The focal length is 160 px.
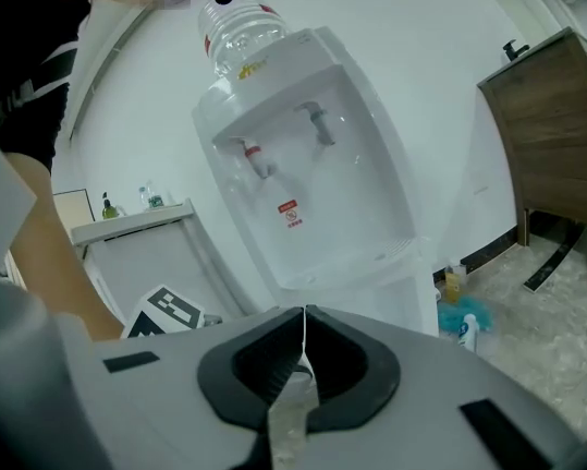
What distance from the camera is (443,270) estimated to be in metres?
0.530

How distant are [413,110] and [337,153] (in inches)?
18.78

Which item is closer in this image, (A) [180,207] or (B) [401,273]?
(B) [401,273]

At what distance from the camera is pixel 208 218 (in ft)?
2.285

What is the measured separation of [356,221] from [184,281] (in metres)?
0.718

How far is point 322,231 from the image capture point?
0.280 m

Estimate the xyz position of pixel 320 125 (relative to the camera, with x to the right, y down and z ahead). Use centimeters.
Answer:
(3.6, -14.9, 19.6)

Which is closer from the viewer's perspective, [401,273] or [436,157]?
[401,273]

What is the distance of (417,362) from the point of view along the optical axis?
0.166 feet

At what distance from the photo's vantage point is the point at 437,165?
43.0cm

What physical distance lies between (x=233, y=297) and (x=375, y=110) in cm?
90.6

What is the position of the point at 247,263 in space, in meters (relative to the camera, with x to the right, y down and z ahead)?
(-0.202, 0.126, 0.715)

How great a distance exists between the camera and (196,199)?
26.89 inches

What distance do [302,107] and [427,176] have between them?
515 millimetres

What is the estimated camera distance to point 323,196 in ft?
0.864

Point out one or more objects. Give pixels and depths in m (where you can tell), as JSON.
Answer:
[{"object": "door", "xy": [156, 263], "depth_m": 0.545}, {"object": "wooden cabinet", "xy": [565, 153]}, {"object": "dispenser", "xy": [314, 185], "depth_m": 0.262}]

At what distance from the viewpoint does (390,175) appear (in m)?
0.212

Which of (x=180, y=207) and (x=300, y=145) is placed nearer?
(x=300, y=145)
